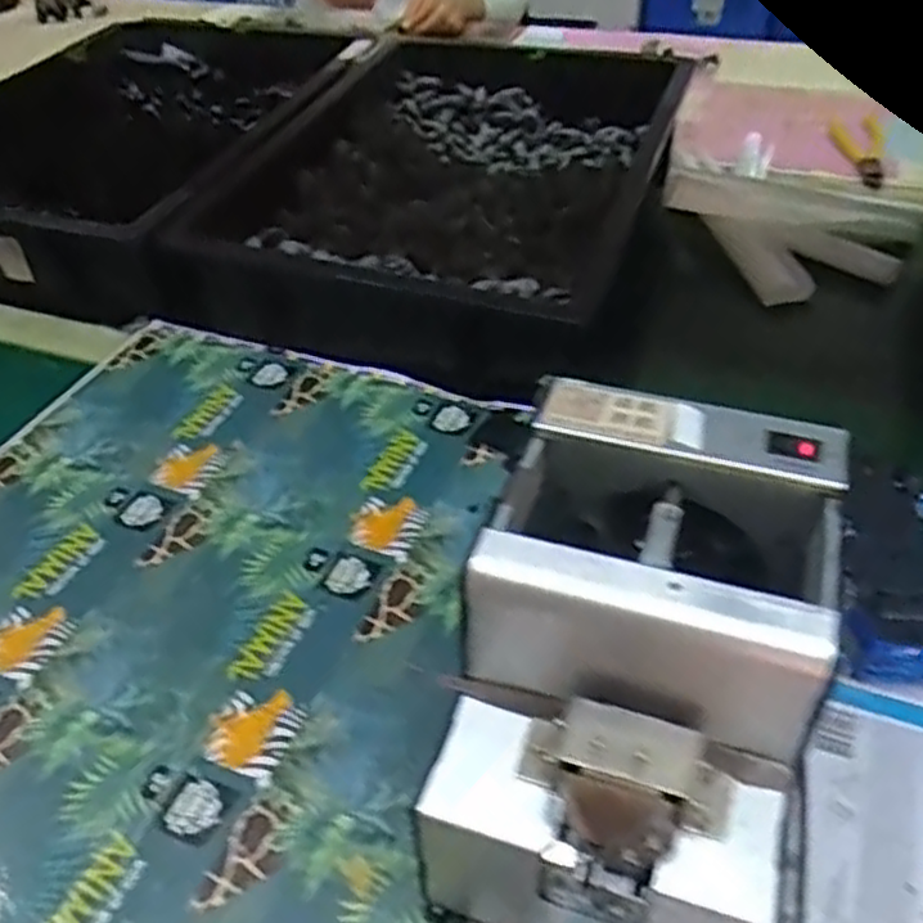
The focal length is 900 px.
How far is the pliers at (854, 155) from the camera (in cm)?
88.8
